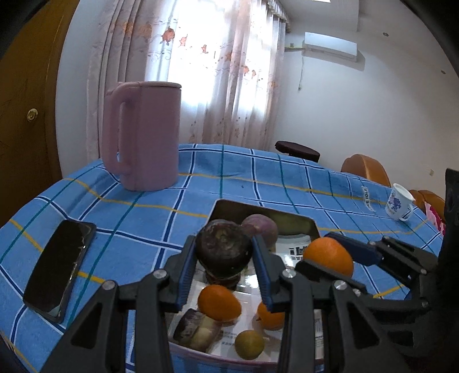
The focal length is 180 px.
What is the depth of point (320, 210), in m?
0.348
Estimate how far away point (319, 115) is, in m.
2.063
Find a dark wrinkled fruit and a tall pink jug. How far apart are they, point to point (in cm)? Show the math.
Dark wrinkled fruit: pixel (223, 249), depth ≈ 10.3 cm
Tall pink jug: pixel (144, 135), depth ≈ 27.8 cm
Gap across the image ≈ 20.2 cm
Depth gap = 27.8 - 10.3 = 17.5 cm
Distance = sqrt(gap across the image^2 + depth gap^2) = sqrt(20.2^2 + 17.5^2) = 26.7 cm
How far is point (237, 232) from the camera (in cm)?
11.2
